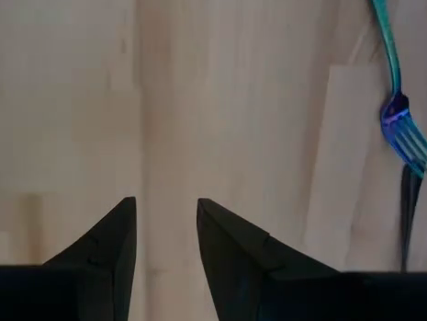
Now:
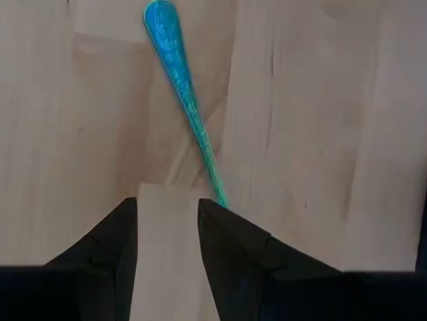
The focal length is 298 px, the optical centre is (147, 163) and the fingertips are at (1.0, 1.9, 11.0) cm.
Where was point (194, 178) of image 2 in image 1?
[371, 53]
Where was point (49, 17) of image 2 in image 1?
out of view
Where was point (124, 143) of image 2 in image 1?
[322, 32]
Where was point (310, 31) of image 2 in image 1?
out of view
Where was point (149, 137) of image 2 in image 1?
[339, 23]
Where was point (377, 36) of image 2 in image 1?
out of view
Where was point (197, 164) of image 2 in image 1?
[375, 38]
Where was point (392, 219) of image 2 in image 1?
out of view
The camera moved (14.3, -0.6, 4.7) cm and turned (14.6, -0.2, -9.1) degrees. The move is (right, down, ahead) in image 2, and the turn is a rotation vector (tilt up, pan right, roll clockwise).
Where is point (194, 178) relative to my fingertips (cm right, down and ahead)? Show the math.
Match in image 1: (371, 53)
Lens distortion: small
Without the rotation = (371, 53) rotated by (-14.6, 0.2, 9.1) degrees = (371, 168)
Disparity in x = 371 − 194 = 177 px
Pixels from centre = 371 − 147 = 224 px
Depth = (focal length × move right − pixels from centre × move ahead) / disparity = (298 × 14.3 − 224 × 4.7) / 177 = (4261.4 − 1052.8) / 177 = 3208.6 / 177 = 18.1 cm
Right of the camera = (x − centre x) × depth / focal length = (194 − 147) × 18.1 / 298 = 2.9 cm
Down from the camera = (y − centre y) × depth / focal length = (178 − 163) × 18.1 / 298 = 0.9 cm
Offset = (right, down, depth) − fingertips = (2.9, 0.9, 18.1) − (1.0, 1.9, 11.0) = (1.9, -1.0, 7.1) cm
Between the fingers? no
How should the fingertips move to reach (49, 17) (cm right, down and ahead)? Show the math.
Match in image 1: out of view, so can't triangulate
Depth by eye ≈ 16.1 cm
Right of the camera = (x − centre x) × depth / focal length = (49 − 147) × 16.1 / 298 = -5.3 cm
Down from the camera = (y − centre y) × depth / focal length = (17 − 163) × 16.1 / 298 = -7.9 cm
Offset = (right, down, depth) − fingertips = (-5.3, -7.9, 16.1) − (1.0, 1.9, 11.0) = (-6.3, -9.8, 5.1) cm
Between the fingers? no
